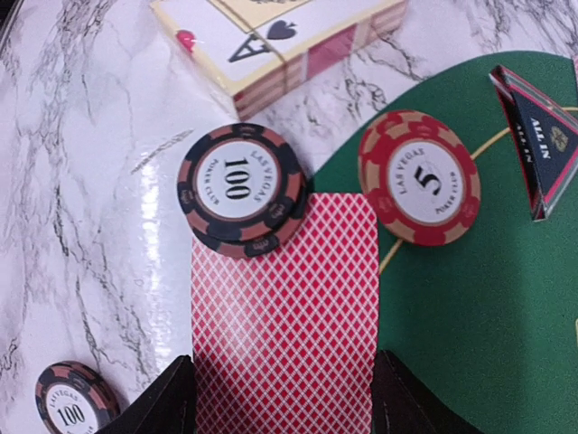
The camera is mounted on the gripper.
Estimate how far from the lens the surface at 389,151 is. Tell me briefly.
Along the camera's viewing axis, the surface at 389,151 is 8.9 cm out.
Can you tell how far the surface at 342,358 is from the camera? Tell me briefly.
The surface at 342,358 has a depth from the camera of 9.3 cm.
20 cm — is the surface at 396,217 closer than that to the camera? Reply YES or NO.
YES
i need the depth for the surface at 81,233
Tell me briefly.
From the viewpoint of this photo, the surface at 81,233 is 10.5 cm away.
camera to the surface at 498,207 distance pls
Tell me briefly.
From where the picture was taken, the surface at 498,207 is about 10.3 cm away.
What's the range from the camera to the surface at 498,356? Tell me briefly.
The depth of the surface at 498,356 is 9.3 cm.
